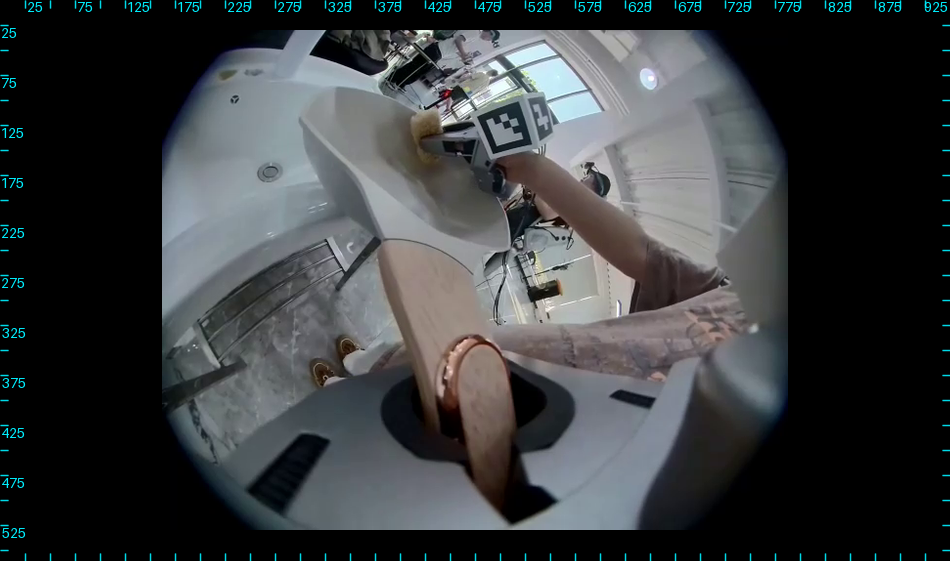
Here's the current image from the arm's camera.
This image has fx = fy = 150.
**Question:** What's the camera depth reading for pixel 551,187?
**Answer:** 179 millimeters

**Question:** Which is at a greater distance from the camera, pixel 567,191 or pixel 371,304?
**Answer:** pixel 371,304

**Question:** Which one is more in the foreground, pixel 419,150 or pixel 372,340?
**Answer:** pixel 419,150

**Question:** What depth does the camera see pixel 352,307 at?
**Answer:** 723 millimeters

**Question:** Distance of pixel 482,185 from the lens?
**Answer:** 235 millimeters

